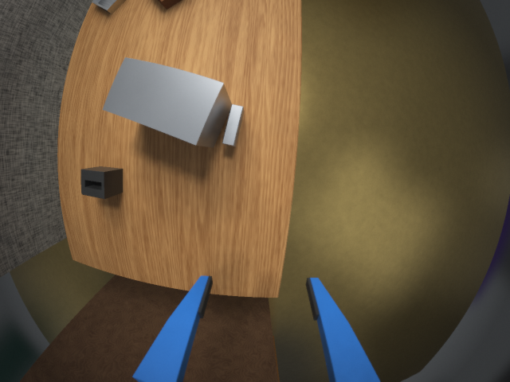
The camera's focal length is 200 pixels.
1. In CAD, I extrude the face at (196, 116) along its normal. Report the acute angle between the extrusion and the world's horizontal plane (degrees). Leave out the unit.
90
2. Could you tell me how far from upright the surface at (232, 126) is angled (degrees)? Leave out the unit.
90
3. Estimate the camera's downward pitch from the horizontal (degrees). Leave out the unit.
79
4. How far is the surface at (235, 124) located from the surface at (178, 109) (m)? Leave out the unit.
0.09
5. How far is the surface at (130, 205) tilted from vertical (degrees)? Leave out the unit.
90
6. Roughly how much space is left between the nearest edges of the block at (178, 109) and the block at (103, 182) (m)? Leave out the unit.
0.10
